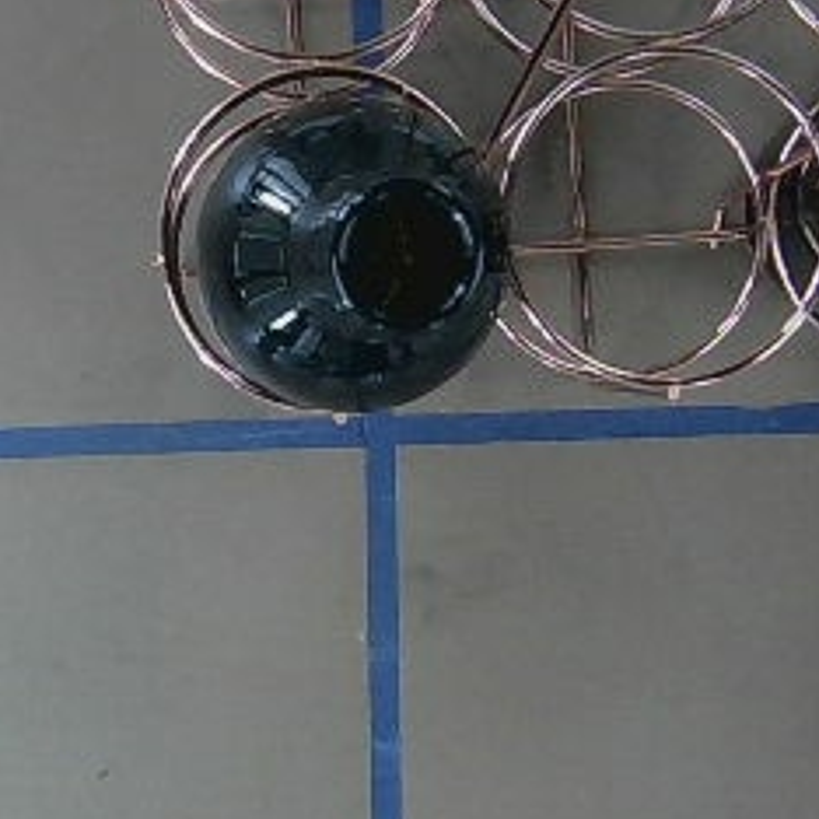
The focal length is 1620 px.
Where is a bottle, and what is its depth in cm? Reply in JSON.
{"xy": [351, 218], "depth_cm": 26.6}
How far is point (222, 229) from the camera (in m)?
0.362
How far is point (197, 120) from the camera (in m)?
0.516
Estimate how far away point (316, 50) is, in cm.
51.5
